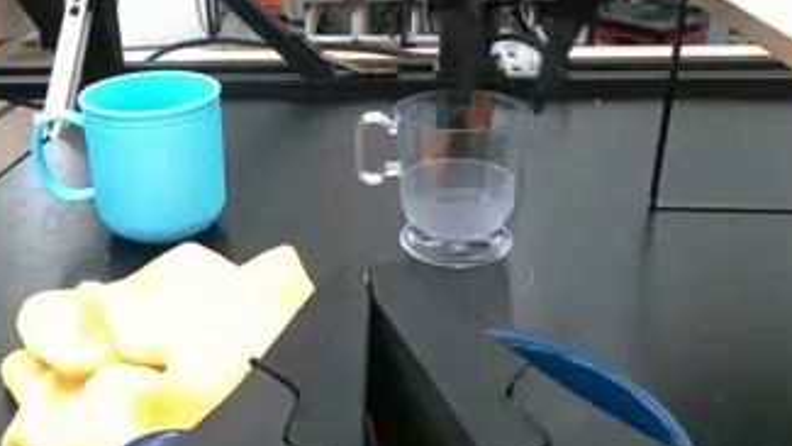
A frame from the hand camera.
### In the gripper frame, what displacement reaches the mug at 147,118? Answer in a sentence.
Shift 0.092 metres left, 0.083 metres down and 0.346 metres forward.

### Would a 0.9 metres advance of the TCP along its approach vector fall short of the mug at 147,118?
No

